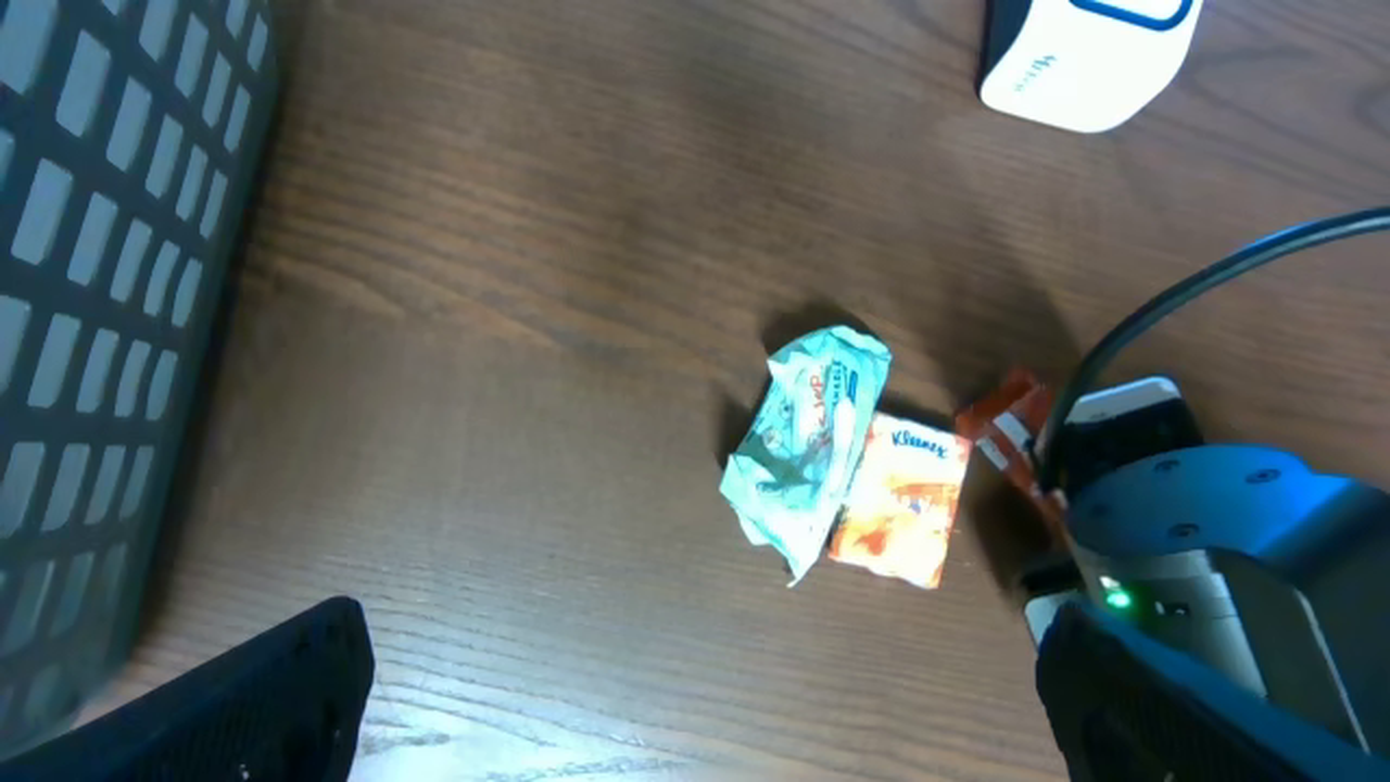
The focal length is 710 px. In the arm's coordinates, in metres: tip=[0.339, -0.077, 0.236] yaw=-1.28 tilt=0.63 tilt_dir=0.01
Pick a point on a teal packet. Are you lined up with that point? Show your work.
Teal packet: pixel (785, 487)
Where the gripper would land, going straight down: (593, 539)
Offset right in the picture ≈ 0.079 m
Offset up in the picture ≈ 0.024 m
Picture right, in the arm's axes = (cos(yaw), sin(yaw)) = (cos(-1.28), sin(-1.28)) = (0.287, -0.958)
Picture up, in the arm's axes = (-sin(yaw), cos(yaw)) = (0.958, 0.287)
Move = offset right × picture right + offset up × picture up = 0.079 × (0.287, -0.958) + 0.024 × (0.958, 0.287) = (0.046, -0.069) m
Target = tip + move = (0.339, -0.077) + (0.046, -0.069) = (0.385, -0.146) m
Length of the move = √(0.046² + (-0.069)²) = 0.083 m
Lined up (within 0.02 m)? 0.083 ≥ 0.02, so no
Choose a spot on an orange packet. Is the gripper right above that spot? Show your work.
Orange packet: pixel (891, 541)
Where the gripper would land, going straight down: (593, 539)
Offset right in the picture ≈ 0.134 m
Offset up in the picture ≈ 0.001 m
Picture right, in the arm's axes = (cos(yaw), sin(yaw)) = (cos(-1.28), sin(-1.28)) = (0.287, -0.958)
Picture up, in the arm's axes = (-sin(yaw), cos(yaw)) = (0.958, 0.287)
Move = offset right × picture right + offset up × picture up = 0.134 × (0.287, -0.958) + 0.001 × (0.958, 0.287) = (0.039, -0.128) m
Target = tip + move = (0.339, -0.077) + (0.039, -0.128) = (0.378, -0.205) m
Length of the move = √(0.039² + (-0.128)²) = 0.134 m
Lined up (within 0.02 m)? 0.134 ≥ 0.02, so no
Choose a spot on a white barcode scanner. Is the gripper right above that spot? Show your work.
White barcode scanner: pixel (1082, 55)
Where the gripper would land, going straight down: (593, 539)
Offset right in the picture ≈ 0.227 m
Offset up in the picture ≈ 0.236 m
Picture right, in the arm's axes = (cos(yaw), sin(yaw)) = (cos(-1.28), sin(-1.28)) = (0.287, -0.958)
Picture up, in the arm's axes = (-sin(yaw), cos(yaw)) = (0.958, 0.287)
Move = offset right × picture right + offset up × picture up = 0.227 × (0.287, -0.958) + 0.236 × (0.958, 0.287) = (0.291, -0.150) m
Target = tip + move = (0.339, -0.077) + (0.291, -0.150) = (0.630, -0.227) m
Length of the move = √(0.291² + (-0.150)²) = 0.327 m
Lined up (within 0.02 m)? 0.327 ≥ 0.02, so no
